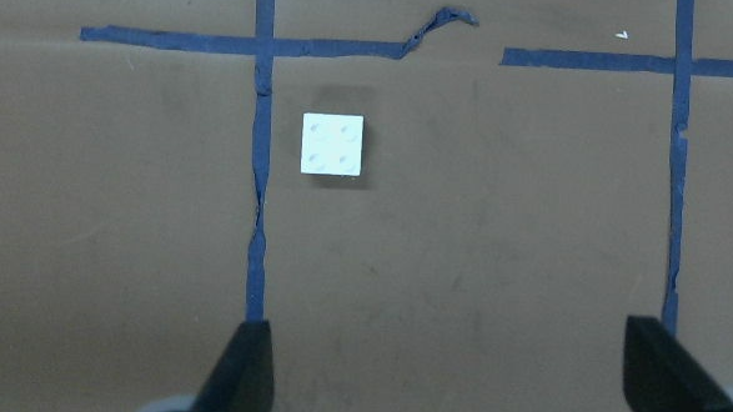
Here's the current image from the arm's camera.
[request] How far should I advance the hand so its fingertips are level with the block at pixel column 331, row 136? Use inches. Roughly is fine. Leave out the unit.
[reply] 6
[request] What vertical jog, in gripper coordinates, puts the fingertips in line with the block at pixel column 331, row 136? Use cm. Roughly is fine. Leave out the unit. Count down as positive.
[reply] -3
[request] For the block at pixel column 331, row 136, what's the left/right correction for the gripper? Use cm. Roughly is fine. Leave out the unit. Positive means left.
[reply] 5
